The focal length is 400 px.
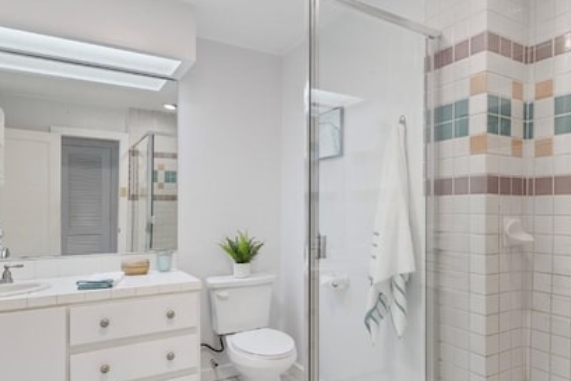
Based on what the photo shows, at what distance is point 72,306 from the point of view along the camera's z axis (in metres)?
1.83

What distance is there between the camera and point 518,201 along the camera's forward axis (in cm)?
147

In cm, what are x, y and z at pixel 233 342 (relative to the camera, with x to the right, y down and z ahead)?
(-28, 85, 220)

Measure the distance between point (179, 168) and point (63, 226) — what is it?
2.35 ft

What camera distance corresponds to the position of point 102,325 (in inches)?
73.6

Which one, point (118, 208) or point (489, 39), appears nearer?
point (489, 39)

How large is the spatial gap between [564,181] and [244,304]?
1855mm

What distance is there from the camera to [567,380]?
1.35 meters

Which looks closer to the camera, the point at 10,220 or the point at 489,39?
the point at 489,39

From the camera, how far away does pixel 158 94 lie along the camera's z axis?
257cm

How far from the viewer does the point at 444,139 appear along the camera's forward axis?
1.56 meters

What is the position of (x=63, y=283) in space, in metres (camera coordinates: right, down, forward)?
(-1.10, 0.47, 2.07)

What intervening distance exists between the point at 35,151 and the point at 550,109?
246cm

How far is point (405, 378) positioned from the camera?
62.7 inches

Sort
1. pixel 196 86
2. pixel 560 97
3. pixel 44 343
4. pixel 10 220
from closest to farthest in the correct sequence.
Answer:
pixel 560 97, pixel 44 343, pixel 10 220, pixel 196 86

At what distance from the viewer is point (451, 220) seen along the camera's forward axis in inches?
59.8

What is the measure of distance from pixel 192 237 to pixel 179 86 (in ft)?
3.18

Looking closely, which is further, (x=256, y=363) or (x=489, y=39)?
(x=256, y=363)

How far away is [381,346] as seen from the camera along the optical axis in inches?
64.1

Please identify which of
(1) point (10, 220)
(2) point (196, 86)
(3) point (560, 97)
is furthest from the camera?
(2) point (196, 86)

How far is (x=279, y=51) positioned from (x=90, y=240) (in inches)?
69.0

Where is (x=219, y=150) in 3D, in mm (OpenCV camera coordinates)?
(-435, -261, 2736)

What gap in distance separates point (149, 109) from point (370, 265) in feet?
5.59
